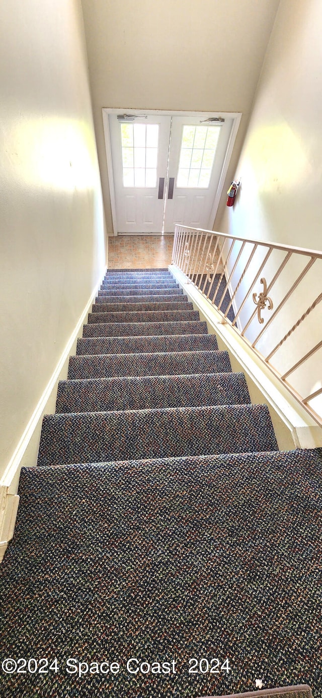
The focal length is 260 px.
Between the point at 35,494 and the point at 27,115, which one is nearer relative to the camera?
the point at 35,494

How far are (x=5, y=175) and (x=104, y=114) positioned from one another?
3619 mm

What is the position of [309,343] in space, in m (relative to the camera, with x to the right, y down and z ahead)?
(1.13, -0.04, 1.99)

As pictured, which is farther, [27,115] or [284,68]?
[284,68]

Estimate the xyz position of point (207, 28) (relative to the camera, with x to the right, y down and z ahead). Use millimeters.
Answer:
(501, -3443, 2803)

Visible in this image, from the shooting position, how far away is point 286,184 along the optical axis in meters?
2.48

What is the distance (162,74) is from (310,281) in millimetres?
3163

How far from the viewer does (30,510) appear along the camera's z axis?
71 centimetres

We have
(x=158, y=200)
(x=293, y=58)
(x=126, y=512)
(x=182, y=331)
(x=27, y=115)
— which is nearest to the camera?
(x=126, y=512)

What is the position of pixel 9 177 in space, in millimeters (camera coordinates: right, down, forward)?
(-480, -541, 824)

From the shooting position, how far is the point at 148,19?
2746mm

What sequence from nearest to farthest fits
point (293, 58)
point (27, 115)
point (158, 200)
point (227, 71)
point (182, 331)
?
point (27, 115)
point (182, 331)
point (293, 58)
point (227, 71)
point (158, 200)

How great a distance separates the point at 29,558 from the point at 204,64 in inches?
180

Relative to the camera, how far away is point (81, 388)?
1226 millimetres

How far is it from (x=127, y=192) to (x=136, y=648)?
16.6 ft

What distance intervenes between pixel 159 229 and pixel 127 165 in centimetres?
123

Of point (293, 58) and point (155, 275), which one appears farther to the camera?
point (155, 275)

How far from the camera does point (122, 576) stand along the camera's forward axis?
0.60 metres

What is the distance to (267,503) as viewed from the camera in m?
0.73

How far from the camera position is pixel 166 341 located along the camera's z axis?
1.72 meters

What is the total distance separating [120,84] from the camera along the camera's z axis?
3.16 metres

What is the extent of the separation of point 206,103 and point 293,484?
14.4 feet

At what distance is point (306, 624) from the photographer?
547 millimetres
